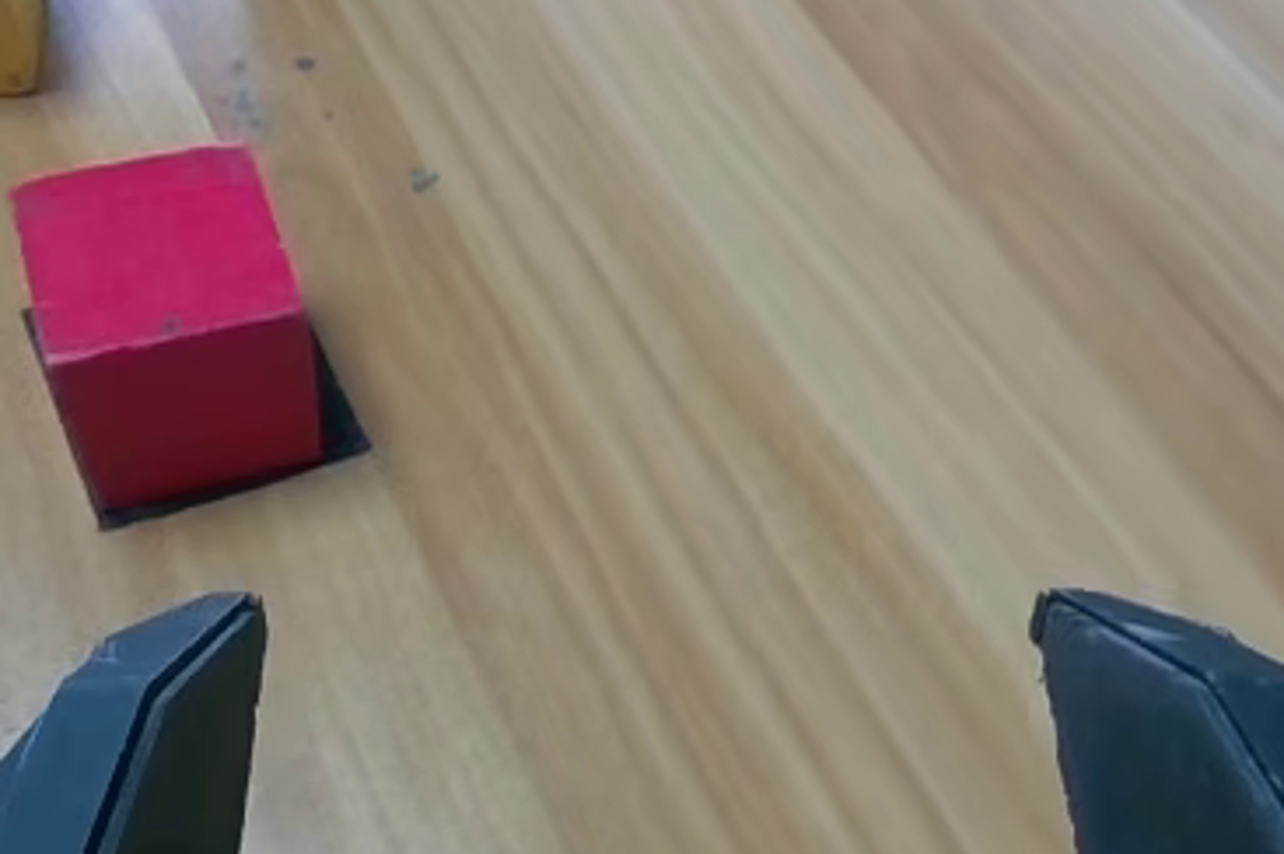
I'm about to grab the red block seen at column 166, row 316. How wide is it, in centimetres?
4.0 centimetres
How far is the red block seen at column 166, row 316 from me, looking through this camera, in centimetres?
21.0 centimetres
